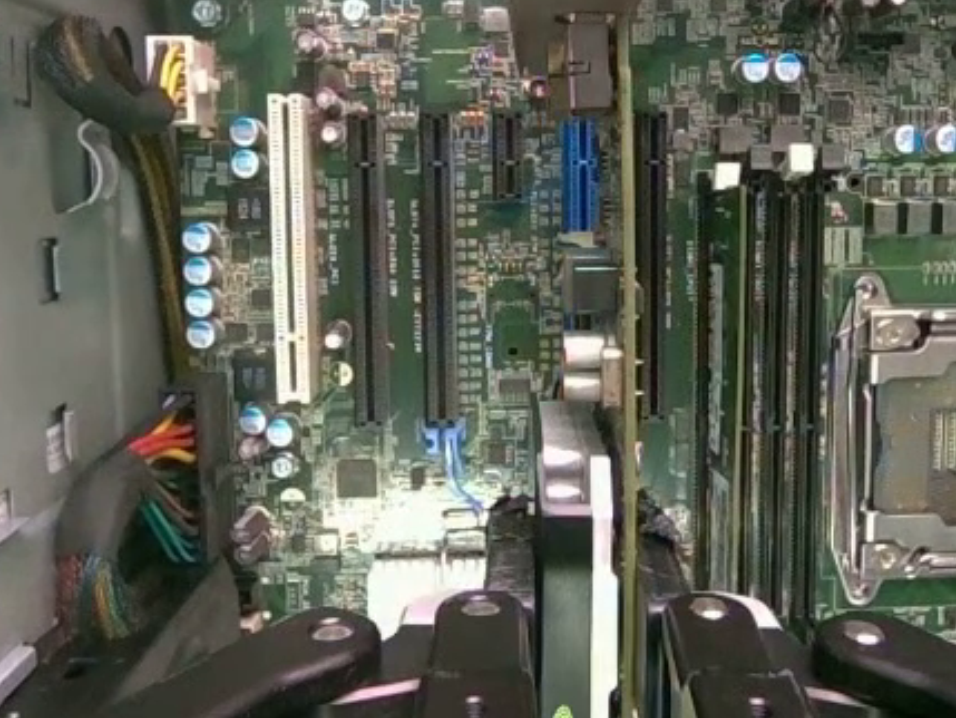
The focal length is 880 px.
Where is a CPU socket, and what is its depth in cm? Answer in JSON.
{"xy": [950, 409], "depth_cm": 26.6}
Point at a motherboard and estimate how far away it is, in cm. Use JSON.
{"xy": [930, 175], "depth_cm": 26.2}
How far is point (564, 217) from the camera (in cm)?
25.4
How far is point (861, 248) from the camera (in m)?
0.262
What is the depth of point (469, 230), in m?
0.257
